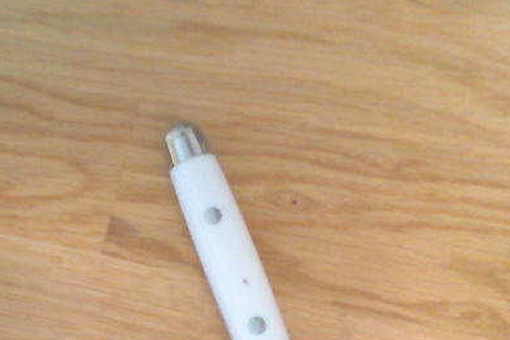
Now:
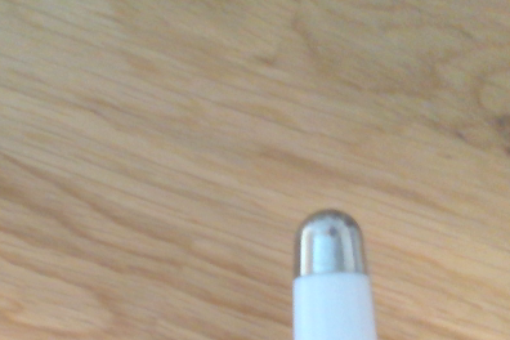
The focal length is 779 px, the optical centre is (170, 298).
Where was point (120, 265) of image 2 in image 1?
[82, 136]
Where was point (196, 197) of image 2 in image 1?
[131, 72]
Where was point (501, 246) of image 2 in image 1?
[376, 61]
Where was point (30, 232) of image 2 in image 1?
[5, 125]
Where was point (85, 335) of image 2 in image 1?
[65, 194]
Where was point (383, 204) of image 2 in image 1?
[278, 48]
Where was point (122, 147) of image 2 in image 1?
[66, 45]
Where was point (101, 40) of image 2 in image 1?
out of view
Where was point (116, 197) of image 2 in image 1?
[68, 85]
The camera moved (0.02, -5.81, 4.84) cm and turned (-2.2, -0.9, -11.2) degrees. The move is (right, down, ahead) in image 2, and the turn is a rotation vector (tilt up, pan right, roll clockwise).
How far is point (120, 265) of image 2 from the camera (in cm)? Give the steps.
Same point in image 1: (82, 136)
Lens distortion: small
With the camera's turn undone = (82, 136) rotated by (2.2, 0.9, 11.2) degrees = (130, 92)
Parallax in y = 92 - 265 = -173 px
Pixels from centre = 92 - 298 = -206 px
Depth = (focal length * move down - pixels from centre * move ahead) / parallax = (779 * (-5.81) - (-206) * 4.84) / (-173) = (-4525.99 - (-997.04)) / (-173) = -3528.95 / (-173) = 20.4 cm
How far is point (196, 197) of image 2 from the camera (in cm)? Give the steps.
Same point in image 1: (131, 72)
Lens distortion: small
With the camera's turn undone = (131, 72) rotated by (2.2, 0.9, 11.2) degrees = (191, 37)
Parallax in y = 37 - 197 = -160 px
Pixels from centre = 37 - 298 = -261 px
Depth = (focal length * move down - pixels from centre * move ahead) / parallax = (779 * (-5.81) - (-261) * 4.84) / (-160) = (-4525.99 - (-1263.24)) / (-160) = -3262.75 / (-160) = 20.4 cm
